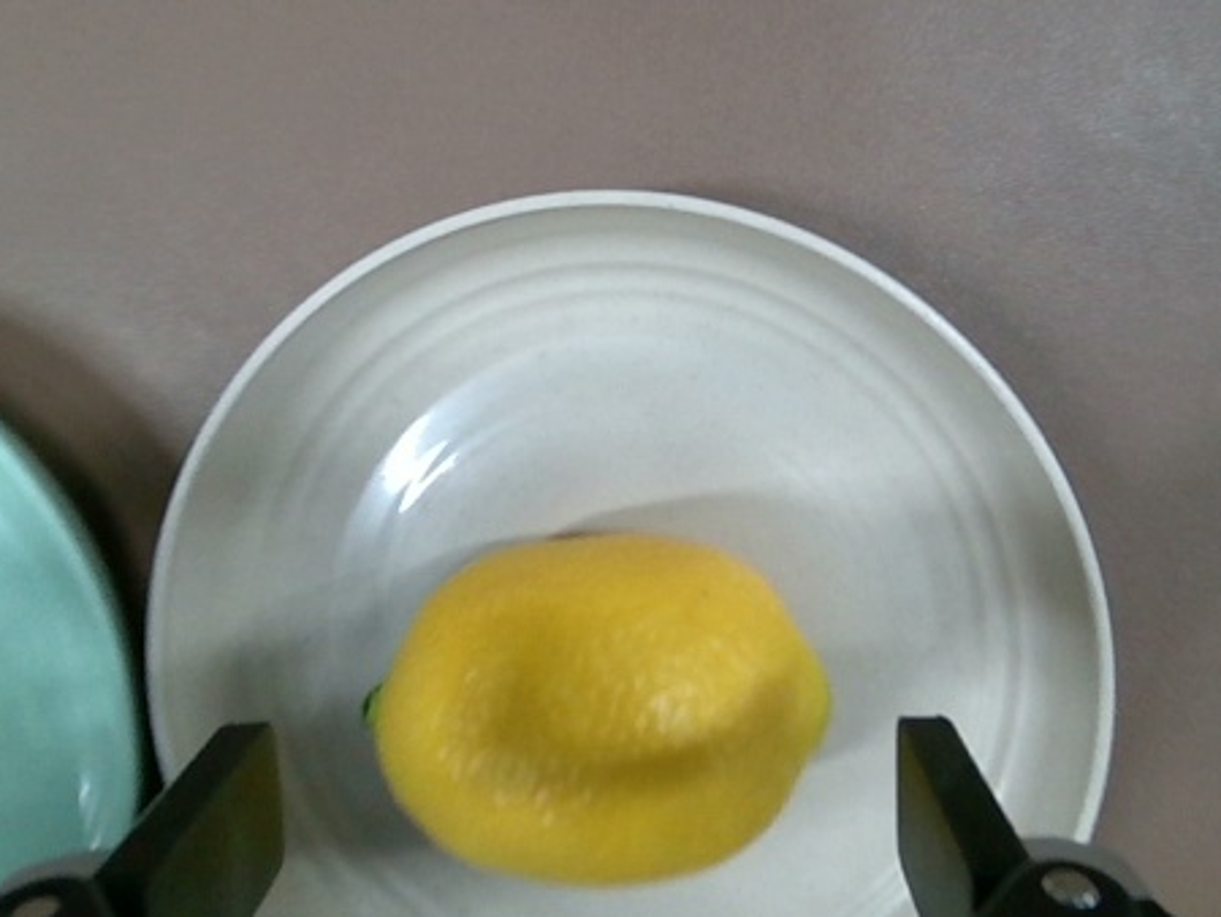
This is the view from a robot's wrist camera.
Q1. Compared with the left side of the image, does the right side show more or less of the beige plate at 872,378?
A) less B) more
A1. B) more

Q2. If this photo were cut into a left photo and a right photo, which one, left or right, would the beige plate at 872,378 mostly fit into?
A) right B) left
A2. A) right

